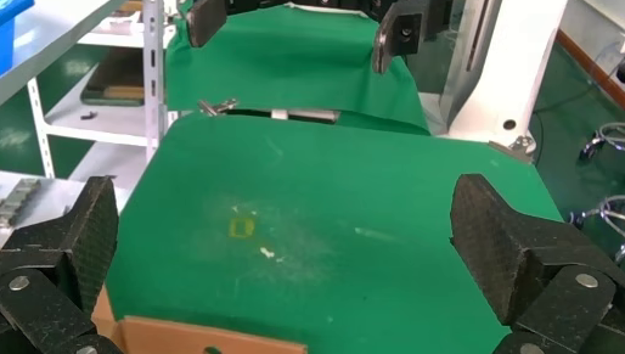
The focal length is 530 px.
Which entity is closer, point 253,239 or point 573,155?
point 253,239

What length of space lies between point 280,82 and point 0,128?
53.57 inches

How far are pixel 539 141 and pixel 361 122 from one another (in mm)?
1534

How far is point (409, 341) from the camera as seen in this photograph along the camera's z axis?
58.0 cm

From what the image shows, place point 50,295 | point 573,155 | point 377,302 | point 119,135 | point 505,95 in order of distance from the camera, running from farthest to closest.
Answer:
1. point 573,155
2. point 505,95
3. point 119,135
4. point 377,302
5. point 50,295

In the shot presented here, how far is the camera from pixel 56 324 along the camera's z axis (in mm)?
92

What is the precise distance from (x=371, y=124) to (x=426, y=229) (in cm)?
71.6

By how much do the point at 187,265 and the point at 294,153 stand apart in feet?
0.947

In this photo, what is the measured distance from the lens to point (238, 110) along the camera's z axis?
4.723 feet

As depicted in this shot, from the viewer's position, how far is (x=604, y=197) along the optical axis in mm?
2316

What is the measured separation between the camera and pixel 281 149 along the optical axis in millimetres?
848

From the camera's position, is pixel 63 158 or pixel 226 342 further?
pixel 63 158

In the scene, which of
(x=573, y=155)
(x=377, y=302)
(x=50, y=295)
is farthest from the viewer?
(x=573, y=155)

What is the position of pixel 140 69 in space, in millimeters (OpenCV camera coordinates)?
(-653, -407, 1932)

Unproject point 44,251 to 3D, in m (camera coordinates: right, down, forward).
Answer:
(-0.060, 0.017, 0.113)

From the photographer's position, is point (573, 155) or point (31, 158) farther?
point (573, 155)

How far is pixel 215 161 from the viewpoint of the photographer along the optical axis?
80.0 cm

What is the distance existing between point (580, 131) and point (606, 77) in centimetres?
64.8

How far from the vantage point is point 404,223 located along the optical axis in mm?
737

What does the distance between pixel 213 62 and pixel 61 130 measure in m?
0.634

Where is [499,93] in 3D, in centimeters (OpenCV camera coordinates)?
(65.1, -29.9, 195.1)

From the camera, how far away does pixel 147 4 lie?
2.475 feet

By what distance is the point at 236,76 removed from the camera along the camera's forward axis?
1386 millimetres
